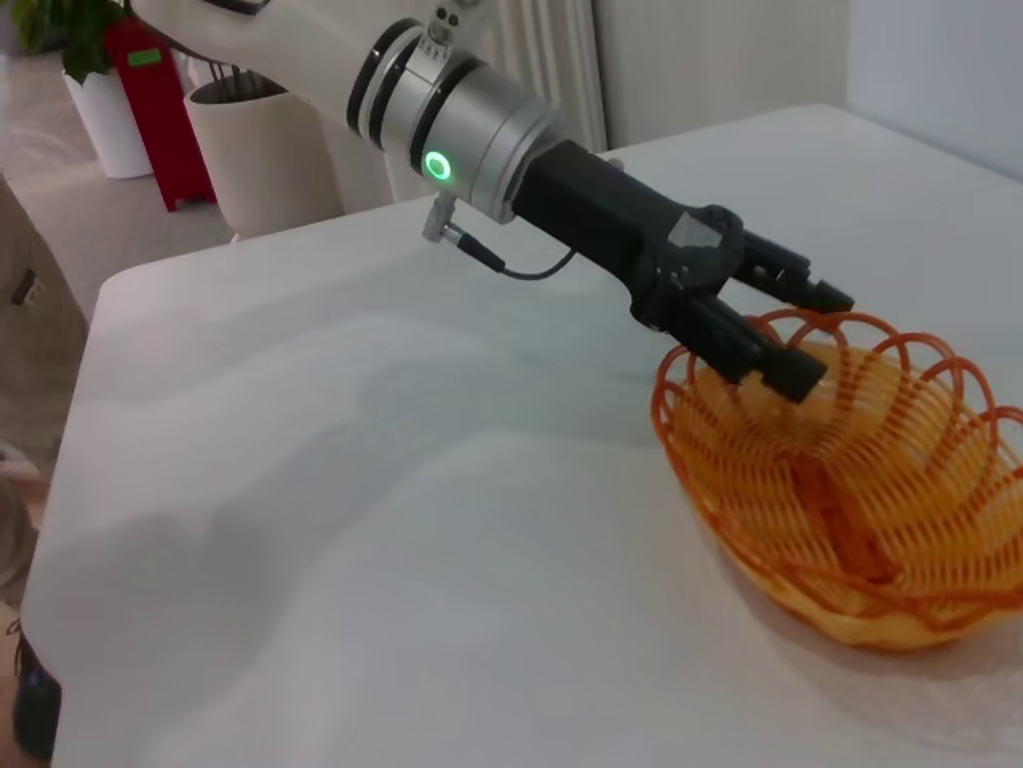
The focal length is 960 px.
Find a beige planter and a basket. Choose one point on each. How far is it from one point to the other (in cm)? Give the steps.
Beige planter: pixel (264, 151), depth ≈ 194.0 cm
Basket: pixel (865, 503), depth ≈ 38.6 cm
Offset in the image plane ≈ 82.7 cm
Depth offset = 194.0 − 38.6 = 155.4 cm
Straight-line distance = √(offset in the image plane² + depth offset²) = √(82.7² + 155.4²) = 176.0 cm
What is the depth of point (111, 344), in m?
0.63
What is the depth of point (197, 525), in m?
0.45
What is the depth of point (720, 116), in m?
1.43
